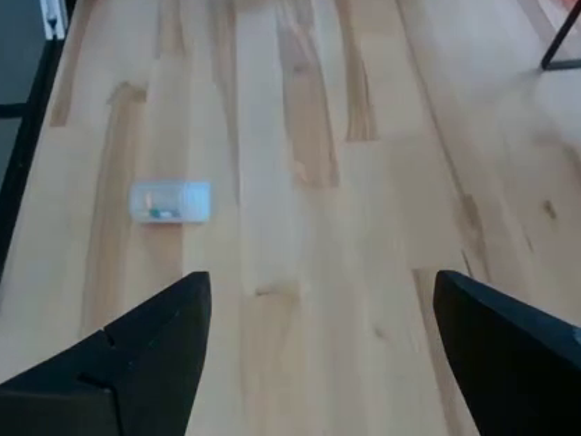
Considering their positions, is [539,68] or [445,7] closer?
[539,68]

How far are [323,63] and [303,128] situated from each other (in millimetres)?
92

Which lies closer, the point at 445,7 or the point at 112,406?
the point at 112,406

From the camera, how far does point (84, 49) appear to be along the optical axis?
0.476 m

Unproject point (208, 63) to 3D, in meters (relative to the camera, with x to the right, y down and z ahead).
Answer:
(-0.085, -0.160, 0.465)

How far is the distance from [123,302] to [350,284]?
0.170 meters

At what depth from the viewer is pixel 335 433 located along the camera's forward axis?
0.289 meters

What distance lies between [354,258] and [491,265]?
106 millimetres

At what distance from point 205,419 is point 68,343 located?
113 millimetres

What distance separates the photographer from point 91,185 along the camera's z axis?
15.25 inches

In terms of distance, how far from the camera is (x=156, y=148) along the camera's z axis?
408 mm

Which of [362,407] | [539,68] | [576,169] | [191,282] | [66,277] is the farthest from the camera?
[539,68]

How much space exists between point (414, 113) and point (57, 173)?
330mm

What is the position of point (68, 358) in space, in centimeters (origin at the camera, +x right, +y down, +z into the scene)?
(-3.2, 2.0, 6.4)

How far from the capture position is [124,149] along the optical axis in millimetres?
407

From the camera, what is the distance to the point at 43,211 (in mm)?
374

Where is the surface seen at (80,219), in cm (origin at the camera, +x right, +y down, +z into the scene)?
(-17.3, 0.1, 37.0)

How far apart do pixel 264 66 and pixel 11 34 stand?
28.5 cm

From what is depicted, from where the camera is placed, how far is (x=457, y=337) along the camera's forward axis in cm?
9.8

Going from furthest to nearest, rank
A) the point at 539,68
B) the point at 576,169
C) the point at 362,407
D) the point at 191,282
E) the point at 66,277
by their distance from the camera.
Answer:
the point at 539,68
the point at 576,169
the point at 66,277
the point at 362,407
the point at 191,282

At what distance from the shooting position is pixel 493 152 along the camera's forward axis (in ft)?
1.327

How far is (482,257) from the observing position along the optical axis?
0.352 metres

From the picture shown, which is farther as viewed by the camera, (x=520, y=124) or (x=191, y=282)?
(x=520, y=124)
